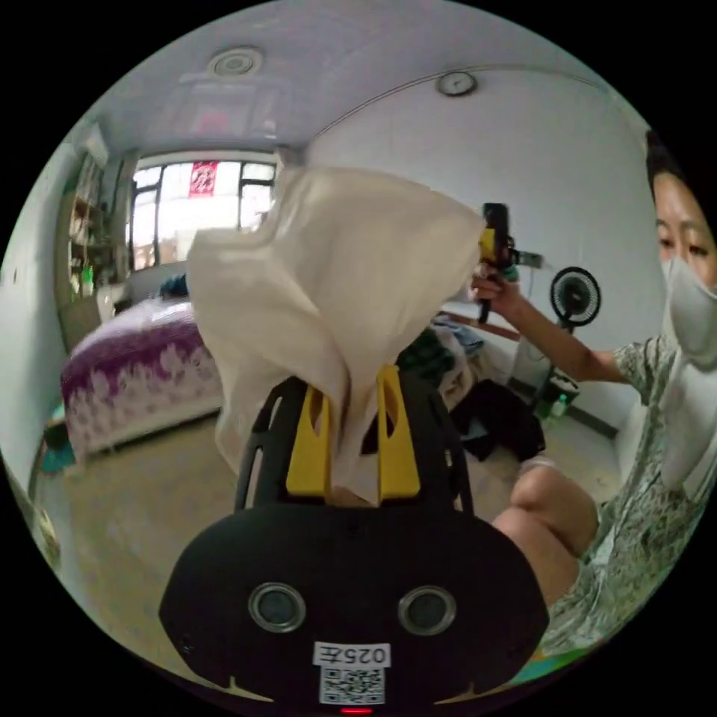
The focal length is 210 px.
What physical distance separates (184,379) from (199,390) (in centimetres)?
9.0

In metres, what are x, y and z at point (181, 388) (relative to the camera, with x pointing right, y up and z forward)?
(-0.787, -0.099, 0.713)

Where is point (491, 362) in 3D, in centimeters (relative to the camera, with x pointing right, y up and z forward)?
(88.1, 2.4, 127.3)

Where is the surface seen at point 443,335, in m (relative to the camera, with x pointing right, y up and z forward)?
(0.488, 0.182, 1.204)

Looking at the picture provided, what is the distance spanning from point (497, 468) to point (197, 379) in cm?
152.6

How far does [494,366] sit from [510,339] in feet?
0.69

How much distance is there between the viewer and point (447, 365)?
43.79 inches

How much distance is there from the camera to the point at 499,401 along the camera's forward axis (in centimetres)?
103.6

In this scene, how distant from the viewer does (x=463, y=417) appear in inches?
41.43

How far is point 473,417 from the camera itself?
105.1cm

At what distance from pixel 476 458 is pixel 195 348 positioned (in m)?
1.47

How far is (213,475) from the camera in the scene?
71.8 centimetres

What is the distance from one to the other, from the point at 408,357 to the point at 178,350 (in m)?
1.15

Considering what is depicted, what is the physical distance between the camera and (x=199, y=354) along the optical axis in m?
0.74

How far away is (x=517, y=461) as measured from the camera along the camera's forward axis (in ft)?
3.05

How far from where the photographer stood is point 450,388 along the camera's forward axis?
3.654ft

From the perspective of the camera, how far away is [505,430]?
96.0 cm
